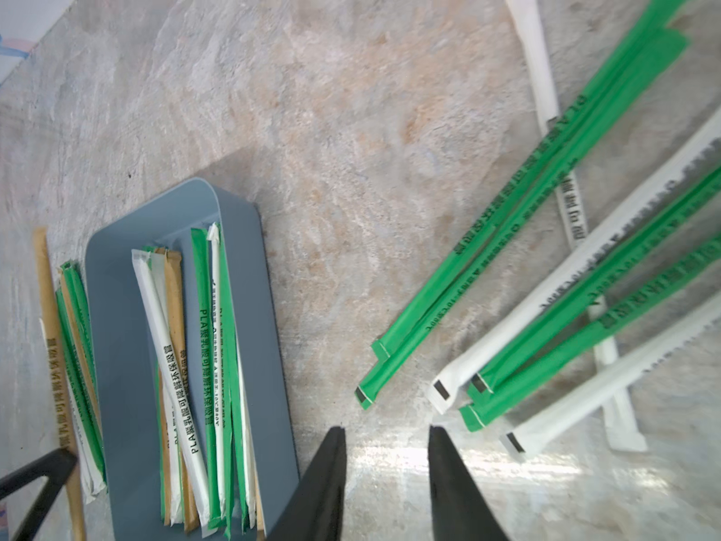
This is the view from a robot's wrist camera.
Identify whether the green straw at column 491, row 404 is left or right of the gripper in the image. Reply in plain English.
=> With respect to the fingers, the green straw at column 491, row 404 is located on the right.
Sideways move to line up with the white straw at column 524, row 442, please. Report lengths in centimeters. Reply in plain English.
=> Relative to the jaws, the side-to-side position of the white straw at column 524, row 442 is 6.6 cm right.
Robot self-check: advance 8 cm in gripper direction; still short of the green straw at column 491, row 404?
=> No.
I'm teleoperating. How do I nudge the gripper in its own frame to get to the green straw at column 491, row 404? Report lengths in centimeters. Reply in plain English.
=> In the end effector's own frame, reaching the green straw at column 491, row 404 takes a move of 5.0 cm right, 4.2 cm down and 5.1 cm forward.
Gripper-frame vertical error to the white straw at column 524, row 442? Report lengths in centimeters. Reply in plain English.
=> The gripper's vertical error to the white straw at column 524, row 442, expressed in its own frame, is 5.5 cm down.
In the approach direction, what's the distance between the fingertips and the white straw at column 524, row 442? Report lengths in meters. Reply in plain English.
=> The approach depth from the fingertips to the white straw at column 524, row 442 is about 0.040 m.
